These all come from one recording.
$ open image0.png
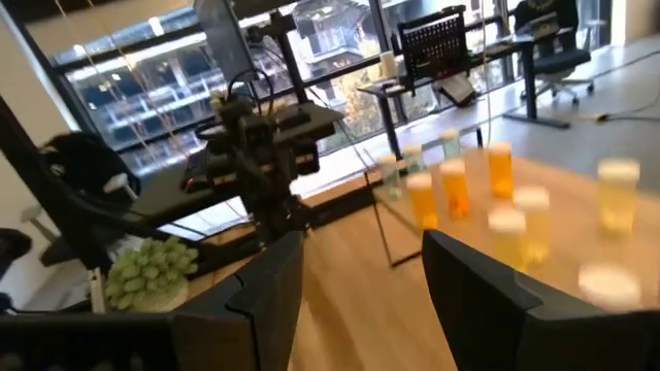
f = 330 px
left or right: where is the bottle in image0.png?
Right.
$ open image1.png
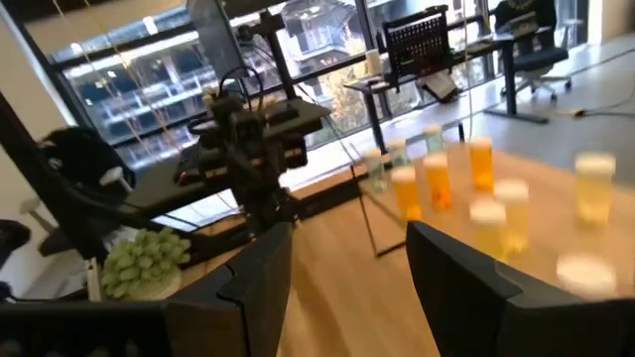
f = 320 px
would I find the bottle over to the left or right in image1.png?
Right.
